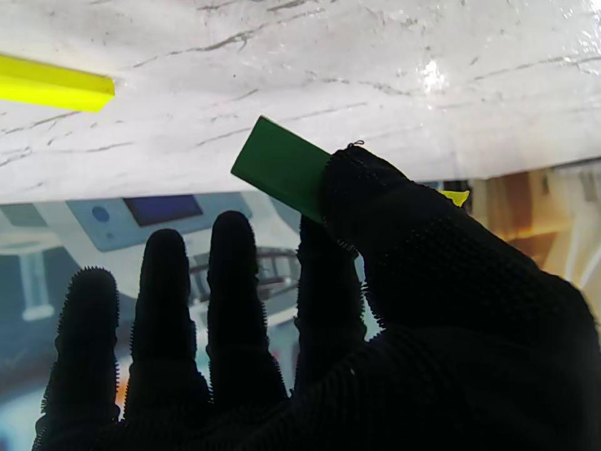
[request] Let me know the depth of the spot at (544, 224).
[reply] That's 1.396 meters.
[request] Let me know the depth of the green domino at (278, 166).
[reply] That's 0.097 meters.
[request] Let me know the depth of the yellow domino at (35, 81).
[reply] That's 0.102 meters.
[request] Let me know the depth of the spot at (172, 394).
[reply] That's 0.095 meters.
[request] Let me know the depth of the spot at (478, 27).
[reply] That's 0.127 meters.
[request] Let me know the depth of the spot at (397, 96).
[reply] That's 0.184 meters.
